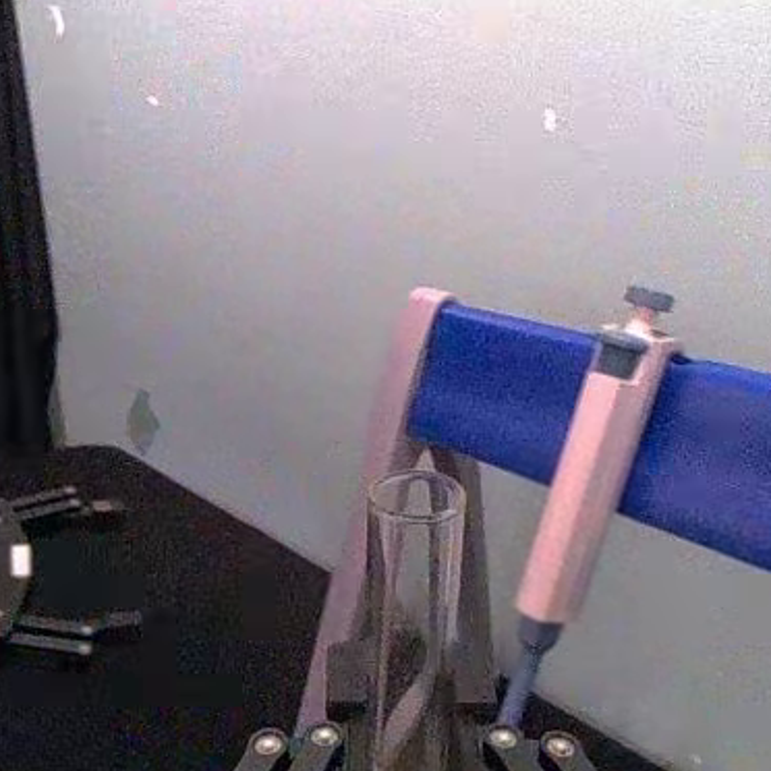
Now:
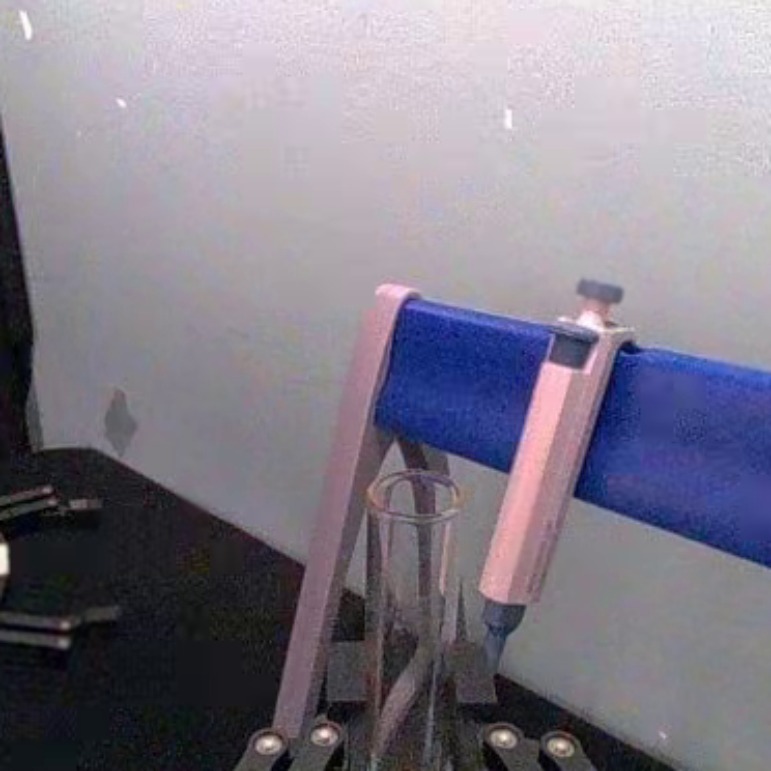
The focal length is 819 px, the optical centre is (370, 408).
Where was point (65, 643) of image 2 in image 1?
[86, 648]
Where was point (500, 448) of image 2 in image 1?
[540, 459]
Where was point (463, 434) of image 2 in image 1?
[500, 443]
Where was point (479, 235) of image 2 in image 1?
[517, 240]
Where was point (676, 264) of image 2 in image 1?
[723, 274]
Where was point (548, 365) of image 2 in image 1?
[593, 375]
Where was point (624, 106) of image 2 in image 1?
[673, 111]
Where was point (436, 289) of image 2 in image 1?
[474, 294]
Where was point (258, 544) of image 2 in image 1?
[279, 549]
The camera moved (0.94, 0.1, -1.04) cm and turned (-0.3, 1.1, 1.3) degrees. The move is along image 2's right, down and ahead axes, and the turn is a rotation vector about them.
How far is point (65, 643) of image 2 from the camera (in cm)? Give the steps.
Match in image 1: (86, 648)
Lens distortion: small
With the camera's turn undone = (86, 648) rotated by (0.3, -1.1, -1.3) degrees = (74, 652)
Shift in x = 74 − 65 = 9 px, too small to triangulate
Depth ≈ 38.9 cm
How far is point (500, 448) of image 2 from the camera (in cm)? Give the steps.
Match in image 1: (540, 459)
Lens distortion: small
With the camera's turn undone = (540, 459) rotated by (0.3, -1.1, -1.3) degrees = (525, 451)
Shift in x = 525 − 500 = 25 px
Pixels from centre = 525 − 370 = 155 px
Depth = (focal length × move right − pixels from centre × move ahead) / shift = (819 × 0.94 − 155 × (-1.04)) / 25 = (769.86 − (-161.2)) / 25 = 931.06 / 25 = 37.2 cm
